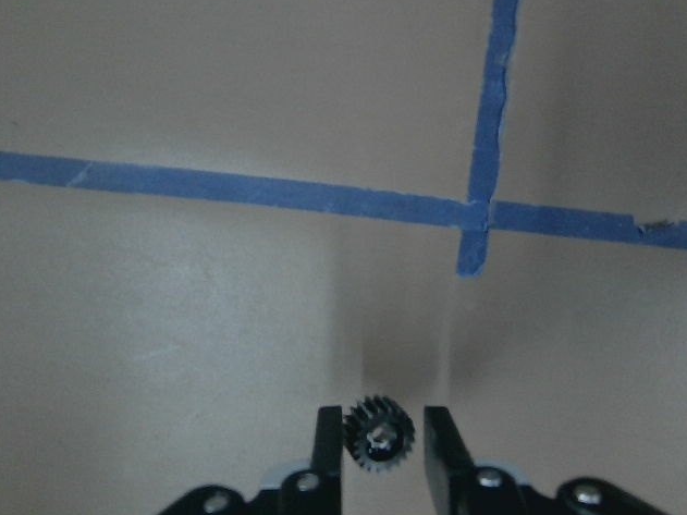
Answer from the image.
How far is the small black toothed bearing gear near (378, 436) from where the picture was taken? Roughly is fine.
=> About 7 in
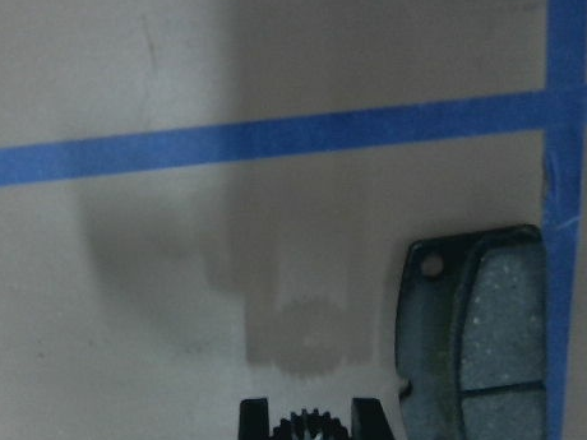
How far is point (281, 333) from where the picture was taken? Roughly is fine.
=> About 7 in
